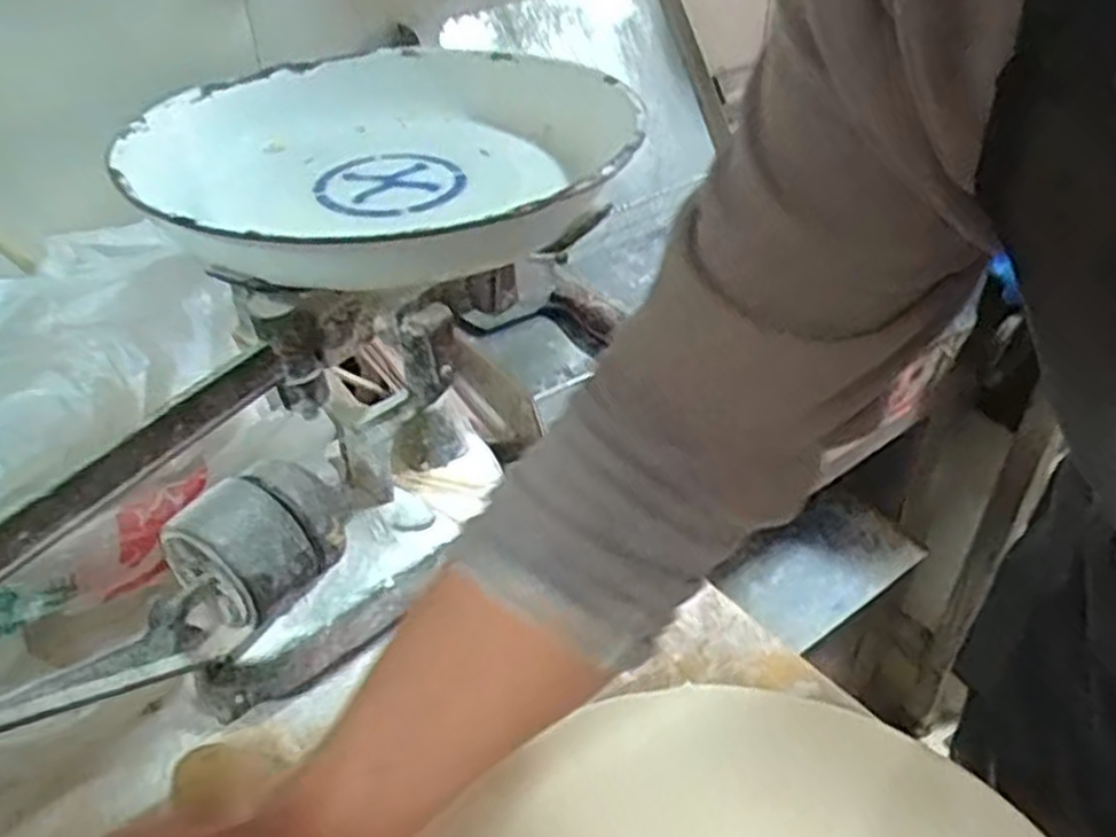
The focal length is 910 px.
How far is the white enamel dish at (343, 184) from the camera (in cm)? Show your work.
Endpoints: (113, 185), (643, 117)
Real size ≈ 28.8 cm
Size in the image = √((643 - 113)² + (185 - 117)²) = 534 px
Distance = focal length × real size / size in the image = 910 × 28.8 / 534 = 49.1 cm
